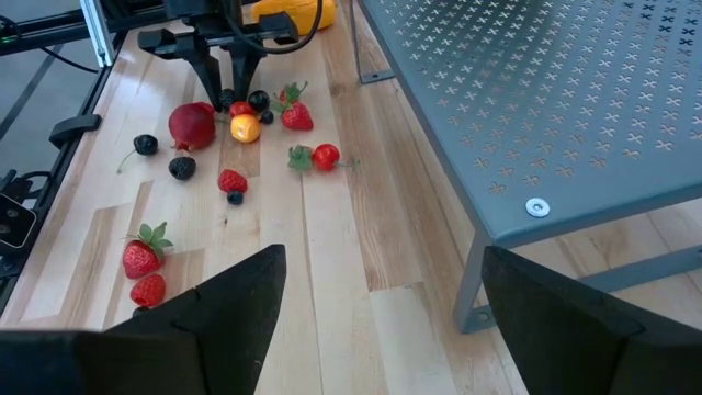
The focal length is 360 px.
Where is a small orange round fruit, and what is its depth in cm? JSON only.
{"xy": [245, 122], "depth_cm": 38.2}
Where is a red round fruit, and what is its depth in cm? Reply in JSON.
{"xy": [325, 155], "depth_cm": 34.7}
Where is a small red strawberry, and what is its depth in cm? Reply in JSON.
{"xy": [147, 294], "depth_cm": 28.4}
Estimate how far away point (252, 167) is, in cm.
37.3
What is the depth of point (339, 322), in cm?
26.8
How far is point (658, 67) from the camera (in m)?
0.192
